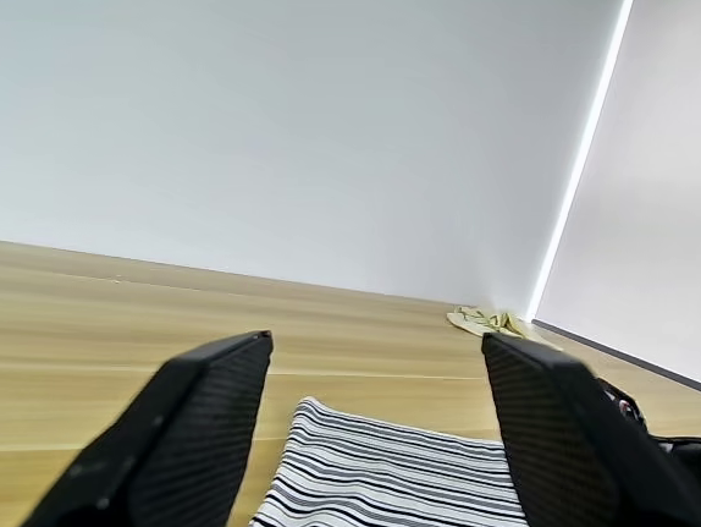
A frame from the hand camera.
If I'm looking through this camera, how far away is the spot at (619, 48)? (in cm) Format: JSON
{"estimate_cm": 91.0}

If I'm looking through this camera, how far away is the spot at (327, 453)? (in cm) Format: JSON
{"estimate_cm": 27.5}

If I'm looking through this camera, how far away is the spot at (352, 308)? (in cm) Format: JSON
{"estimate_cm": 70.3}

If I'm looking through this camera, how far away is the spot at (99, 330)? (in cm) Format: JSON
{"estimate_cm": 40.8}

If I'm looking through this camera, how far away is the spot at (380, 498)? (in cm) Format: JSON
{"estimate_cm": 23.7}

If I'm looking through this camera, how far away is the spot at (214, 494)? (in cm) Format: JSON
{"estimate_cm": 6.9}

